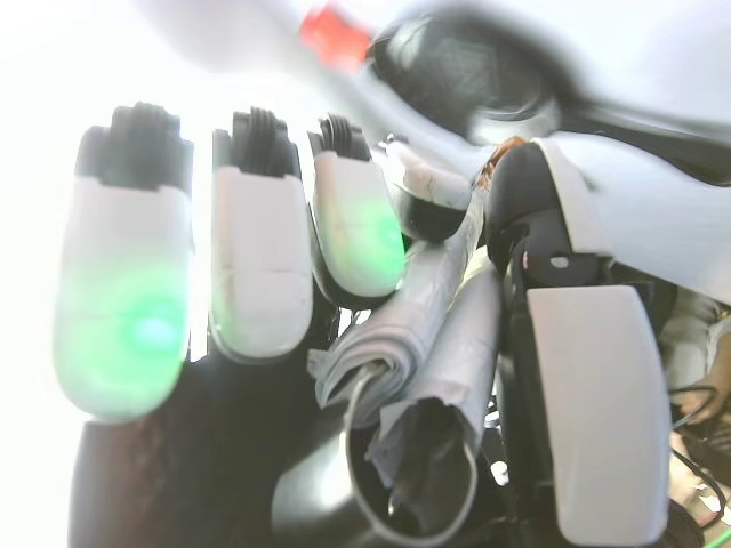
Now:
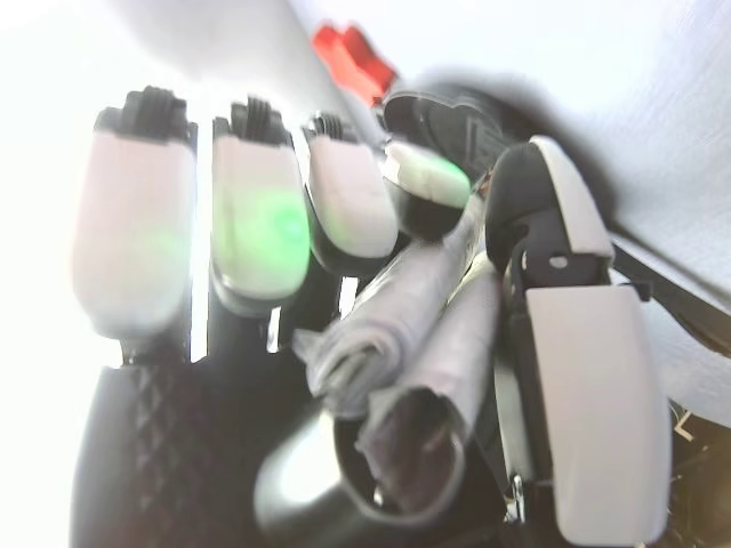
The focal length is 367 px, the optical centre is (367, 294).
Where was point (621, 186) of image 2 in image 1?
[573, 47]
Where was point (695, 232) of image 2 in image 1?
[647, 63]
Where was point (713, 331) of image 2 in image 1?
[706, 162]
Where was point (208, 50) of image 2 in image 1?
[223, 56]
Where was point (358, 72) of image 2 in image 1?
[343, 36]
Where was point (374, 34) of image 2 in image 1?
out of view
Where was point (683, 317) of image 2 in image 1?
[675, 159]
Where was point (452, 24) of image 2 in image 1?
out of view
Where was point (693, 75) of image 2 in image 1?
out of view
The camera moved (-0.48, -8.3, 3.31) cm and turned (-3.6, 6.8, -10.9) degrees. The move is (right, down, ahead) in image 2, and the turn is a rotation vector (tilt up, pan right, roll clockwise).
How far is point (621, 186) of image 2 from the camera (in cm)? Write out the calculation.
Same point in image 1: (573, 47)
Lens distortion: too large to triangulate
Depth ≈ 18.2 cm
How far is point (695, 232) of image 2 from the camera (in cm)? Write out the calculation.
Same point in image 1: (647, 63)
Lens distortion: too large to triangulate
Depth ≈ 17.4 cm
